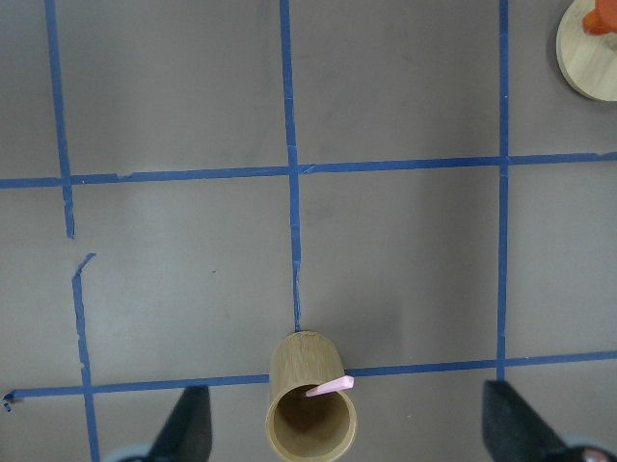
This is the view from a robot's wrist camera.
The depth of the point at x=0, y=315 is 49.5 cm.
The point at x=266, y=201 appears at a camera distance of 49.3 cm.
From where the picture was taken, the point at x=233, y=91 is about 47.7 cm away.
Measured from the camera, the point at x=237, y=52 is 47.2 cm away.
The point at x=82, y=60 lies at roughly 46.5 cm from the camera.
